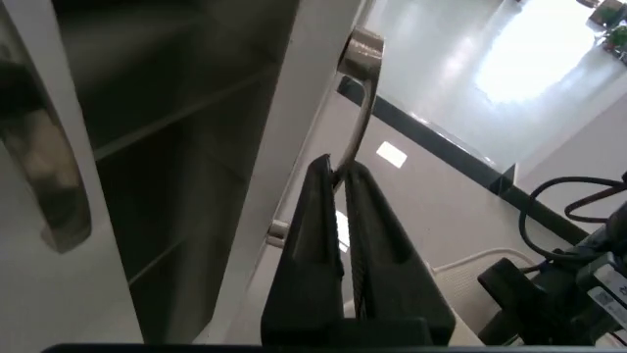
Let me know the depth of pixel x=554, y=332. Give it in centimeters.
24.3
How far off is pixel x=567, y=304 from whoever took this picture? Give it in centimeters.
24.9
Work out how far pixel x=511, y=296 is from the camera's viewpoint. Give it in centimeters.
26.6
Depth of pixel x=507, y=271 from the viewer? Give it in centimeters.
27.8
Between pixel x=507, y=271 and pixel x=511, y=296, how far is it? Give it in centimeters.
2.2
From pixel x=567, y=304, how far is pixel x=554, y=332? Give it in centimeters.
2.5
